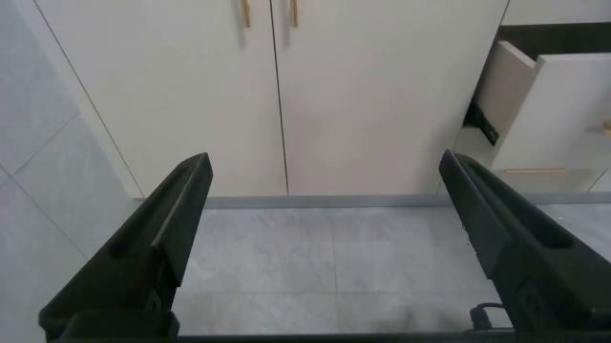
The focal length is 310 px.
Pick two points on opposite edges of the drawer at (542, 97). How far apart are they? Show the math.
Actual size: about 28.6 cm
Opposite edges: (542, 25), (543, 167)
Apparent size = sqrt((543 - 542)^2 + (167 - 25)^2) = 142 px
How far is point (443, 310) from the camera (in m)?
0.772
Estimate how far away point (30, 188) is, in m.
0.554
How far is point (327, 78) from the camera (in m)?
0.649
